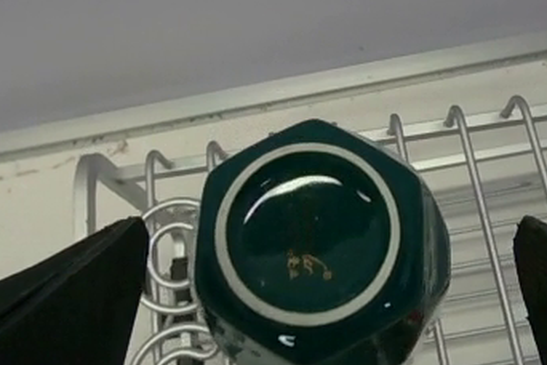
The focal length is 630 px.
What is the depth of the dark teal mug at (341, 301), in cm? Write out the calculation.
Real size ≈ 6.6 cm
Edge pixels: (225, 355), (448, 253)
Size in pixels = sqrt((448 - 225)^2 + (355 - 253)^2) = 245 px
Distance = focal length * real size / size in pixels = 630 * 6.6 / 245 = 17.0 cm
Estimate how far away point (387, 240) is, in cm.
15.6
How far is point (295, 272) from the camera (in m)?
0.154
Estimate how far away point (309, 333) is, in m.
0.150
